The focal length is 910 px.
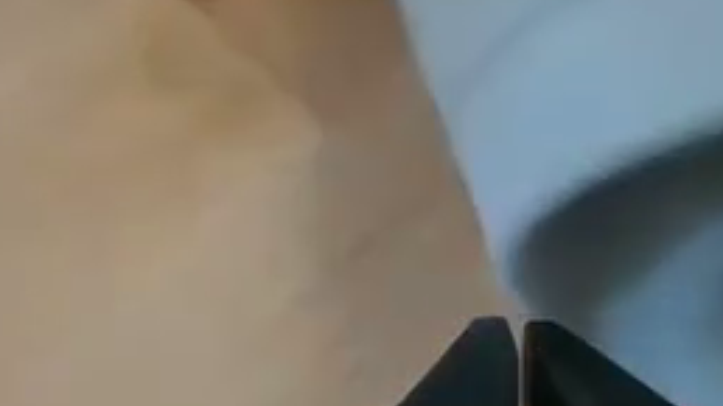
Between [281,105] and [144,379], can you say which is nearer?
[144,379]

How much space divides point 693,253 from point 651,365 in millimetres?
19

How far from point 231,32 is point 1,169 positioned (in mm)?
46

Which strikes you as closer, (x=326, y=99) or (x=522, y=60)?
(x=522, y=60)

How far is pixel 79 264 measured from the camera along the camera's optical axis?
0.454 ft

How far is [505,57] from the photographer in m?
0.122

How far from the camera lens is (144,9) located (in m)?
0.161

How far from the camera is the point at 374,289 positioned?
15.1 centimetres

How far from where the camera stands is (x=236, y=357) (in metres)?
0.139

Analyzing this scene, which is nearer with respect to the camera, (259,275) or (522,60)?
(522,60)

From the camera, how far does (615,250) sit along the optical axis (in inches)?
5.40

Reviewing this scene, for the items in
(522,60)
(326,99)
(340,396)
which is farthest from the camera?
(326,99)

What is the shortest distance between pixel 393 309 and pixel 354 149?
3.0 cm

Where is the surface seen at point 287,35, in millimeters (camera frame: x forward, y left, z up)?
(167, 13, 31)

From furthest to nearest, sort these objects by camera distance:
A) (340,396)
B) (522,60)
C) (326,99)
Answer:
1. (326,99)
2. (340,396)
3. (522,60)

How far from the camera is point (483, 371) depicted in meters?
0.089

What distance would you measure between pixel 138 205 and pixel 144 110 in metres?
0.017

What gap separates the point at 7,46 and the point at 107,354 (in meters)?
0.054

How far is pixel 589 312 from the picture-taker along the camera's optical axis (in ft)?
0.456

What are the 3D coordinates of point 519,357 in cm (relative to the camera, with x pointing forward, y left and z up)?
(9.5, -1.7, -1.6)

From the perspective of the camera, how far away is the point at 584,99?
11.3 cm

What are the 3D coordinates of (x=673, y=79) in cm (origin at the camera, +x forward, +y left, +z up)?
(10.8, -3.8, 1.5)
